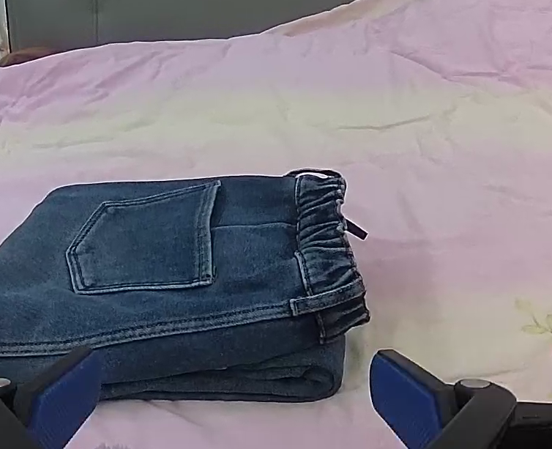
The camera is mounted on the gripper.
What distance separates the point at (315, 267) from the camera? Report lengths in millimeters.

404 mm from the camera.

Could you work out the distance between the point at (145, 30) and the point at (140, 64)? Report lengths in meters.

Approximately 0.377 m.

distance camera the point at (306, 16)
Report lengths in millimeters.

Looks like 1227 mm.

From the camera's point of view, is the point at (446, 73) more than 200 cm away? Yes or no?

No

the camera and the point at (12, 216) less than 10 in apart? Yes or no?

No

